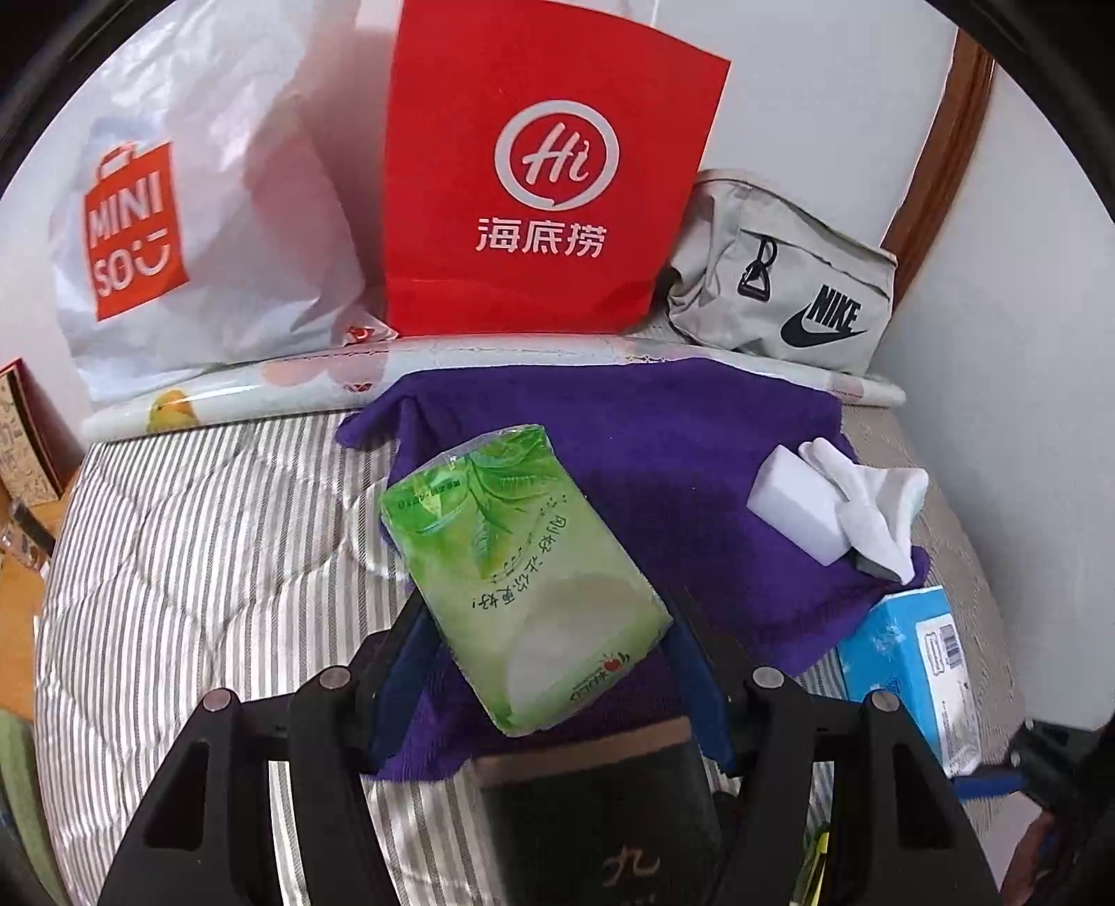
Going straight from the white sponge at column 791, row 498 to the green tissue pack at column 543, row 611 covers 22 cm.
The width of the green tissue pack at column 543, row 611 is 5 cm.
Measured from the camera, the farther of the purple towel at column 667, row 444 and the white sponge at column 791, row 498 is the purple towel.
